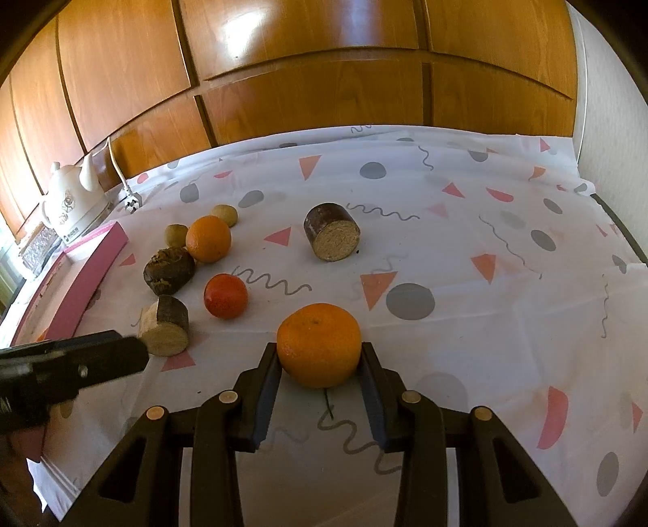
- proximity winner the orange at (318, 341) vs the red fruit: the orange
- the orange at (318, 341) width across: 3.7 cm
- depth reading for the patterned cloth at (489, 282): 14.0 cm
